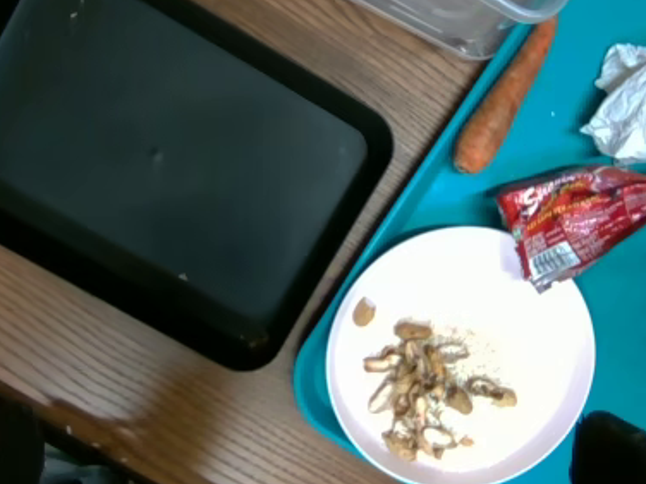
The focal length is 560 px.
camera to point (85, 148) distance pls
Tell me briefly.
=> From where the picture was taken, point (85, 148) is about 364 millimeters away.
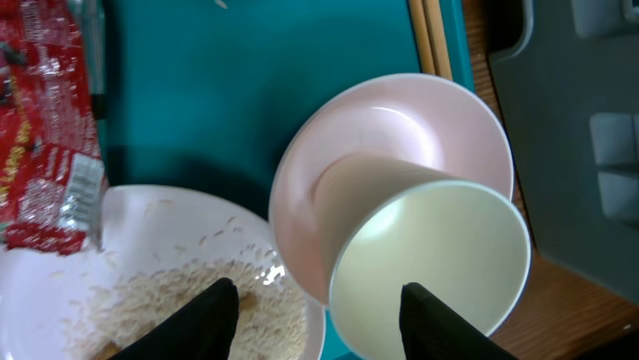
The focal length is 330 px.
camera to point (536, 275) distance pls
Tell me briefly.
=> From where the picture was taken, point (536, 275) is about 247 millimeters away.
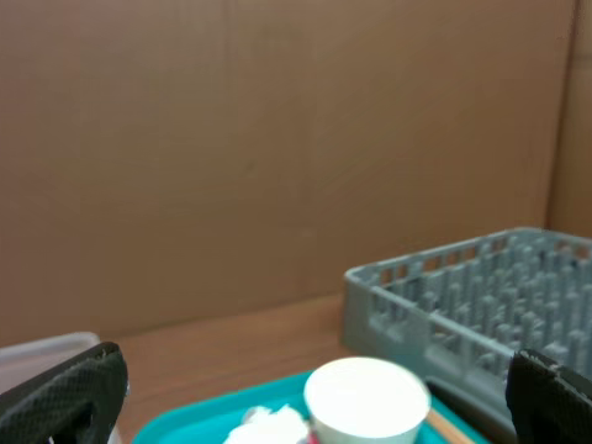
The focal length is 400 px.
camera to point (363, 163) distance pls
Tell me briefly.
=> From where the picture was taken, point (363, 163) is about 714 millimeters away.
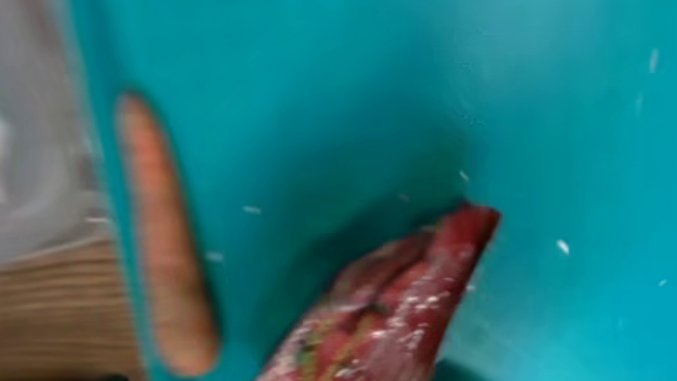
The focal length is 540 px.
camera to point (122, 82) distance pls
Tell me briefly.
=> From where the picture was taken, point (122, 82) is about 238 millimeters away.
